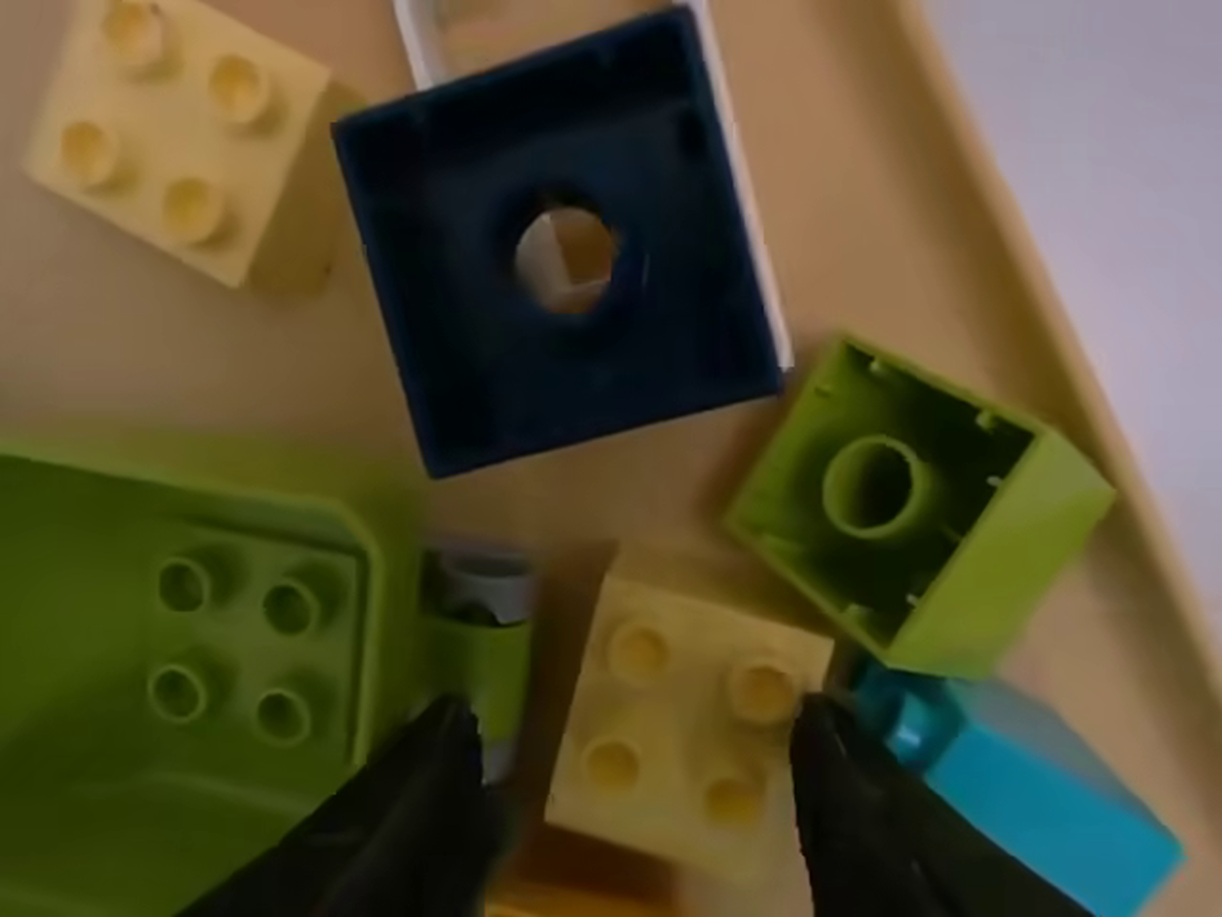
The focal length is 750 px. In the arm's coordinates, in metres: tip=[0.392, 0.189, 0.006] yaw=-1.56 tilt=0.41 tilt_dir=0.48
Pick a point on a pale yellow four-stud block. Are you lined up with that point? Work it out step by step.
Pale yellow four-stud block: pixel (688, 717)
Going straight down, the gripper lands at: (643, 707)
Error right in the picture: about 0.006 m
Error up in the picture: about 0.000 m
Picture right, in the arm's axes = (cos(yaw), sin(yaw)) = (cos(-1.56), sin(-1.56)) = (0.011, -1.000)
Picture up, in the arm's axes = (-sin(yaw), cos(yaw)) = (1.000, 0.011)
Move = error right * picture right + error up * picture up = 0.006 * (0.011, -1.000) + 0.000 * (1.000, 0.011) = (0.000, -0.006) m
Target = tip + move = (0.392, 0.189) + (0.000, -0.006) = (0.392, 0.183) m
Distance to move = sqrt(0.000^2 + (-0.006)^2) = 0.006 m
Lined up (within 0.02 m)? 0.006 < 0.02, so yes
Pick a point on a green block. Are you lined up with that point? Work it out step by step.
Green block: pixel (917, 497)
Going straight down, the gripper lands at: (643, 707)
Error right in the picture: about 0.034 m
Error up in the picture: about 0.032 m
Picture right, in the arm's axes = (cos(yaw), sin(yaw)) = (cos(-1.56), sin(-1.56)) = (0.011, -1.000)
Picture up, in the arm's axes = (-sin(yaw), cos(yaw)) = (1.000, 0.011)
Move = error right * picture right + error up * picture up = 0.034 * (0.011, -1.000) + 0.032 * (1.000, 0.011) = (0.032, -0.034) m
Target = tip + move = (0.392, 0.189) + (0.032, -0.034) = (0.424, 0.155) m
Distance to move = sqrt(0.032^2 + (-0.034)^2) = 0.047 m
Lined up (within 0.02 m)? 0.047 >= 0.02, so no
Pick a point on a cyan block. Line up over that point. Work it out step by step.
Cyan block: pixel (1032, 784)
Going straight down, the gripper lands at: (643, 707)
Error right in the picture: about 0.048 m
Error up in the picture: about -0.002 m
Picture right, in the arm's axes = (cos(yaw), sin(yaw)) = (cos(-1.56), sin(-1.56)) = (0.011, -1.000)
Picture up, in the arm's axes = (-sin(yaw), cos(yaw)) = (1.000, 0.011)
Move = error right * picture right + error up * picture up = 0.048 * (0.011, -1.000) + (-0.002) * (1.000, 0.011) = (-0.001, -0.048) m
Target = tip + move = (0.392, 0.189) + (-0.001, -0.048) = (0.391, 0.141) m
Distance to move = sqrt((-0.001)^2 + (-0.048)^2) = 0.048 m
Already lined up (within 0.02 m)? 0.048 >= 0.02, so no
